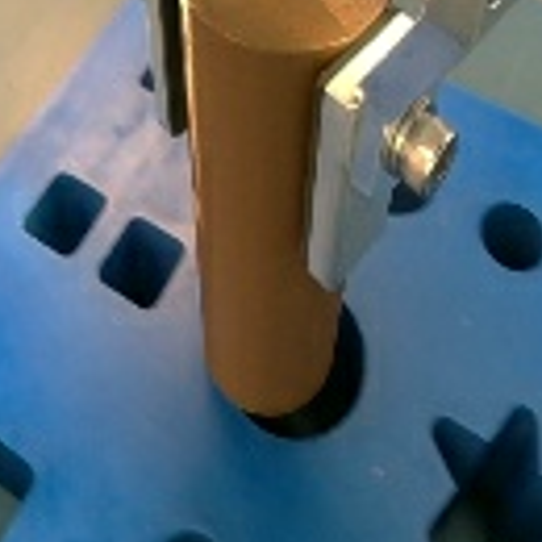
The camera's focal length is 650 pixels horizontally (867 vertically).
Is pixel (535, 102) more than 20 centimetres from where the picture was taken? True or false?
True.
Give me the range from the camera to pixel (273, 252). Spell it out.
Fourteen centimetres.
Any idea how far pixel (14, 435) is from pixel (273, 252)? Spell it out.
Nine centimetres.
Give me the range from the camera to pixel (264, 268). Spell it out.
Fifteen centimetres.
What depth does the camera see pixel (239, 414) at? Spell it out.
Nineteen centimetres.
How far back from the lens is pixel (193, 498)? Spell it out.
Eighteen centimetres.
